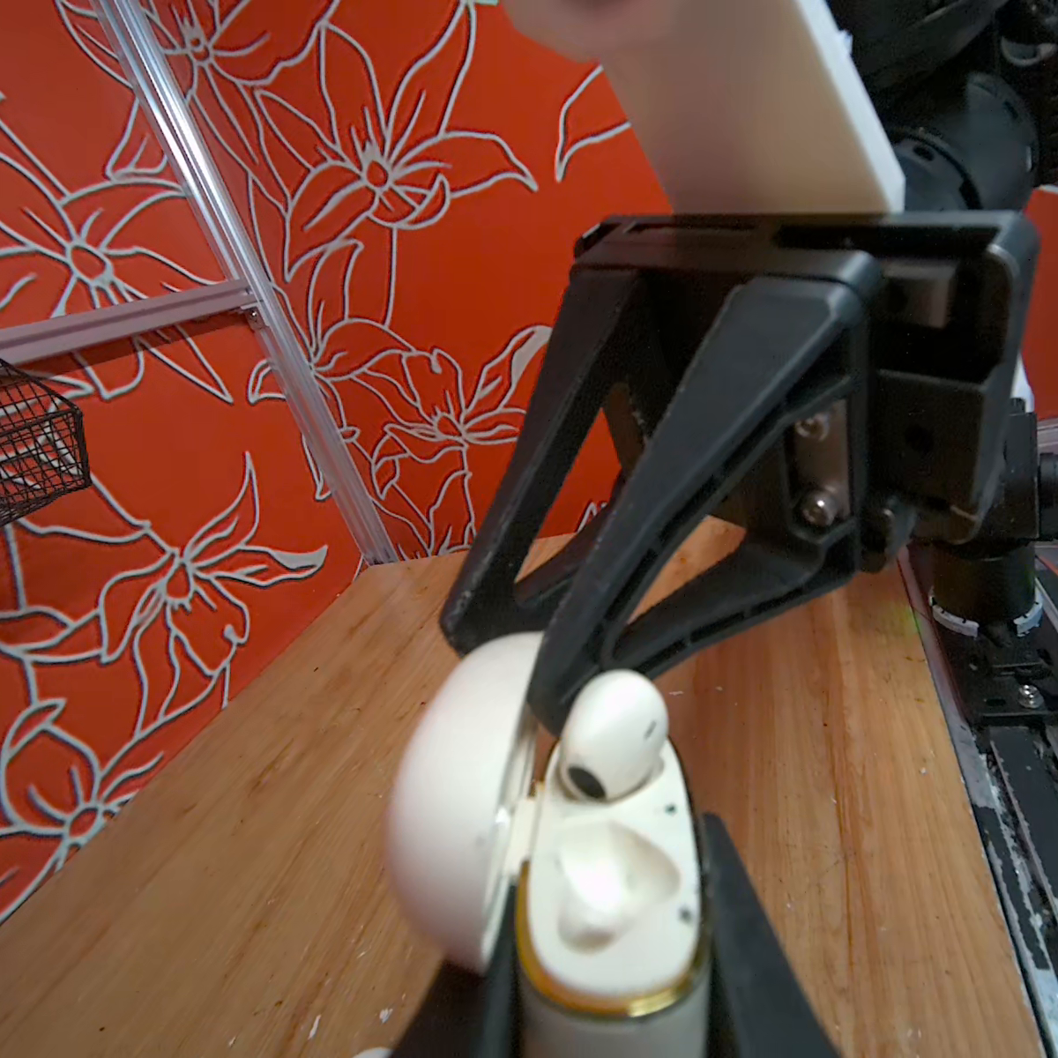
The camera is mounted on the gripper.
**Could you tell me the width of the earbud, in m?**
0.015

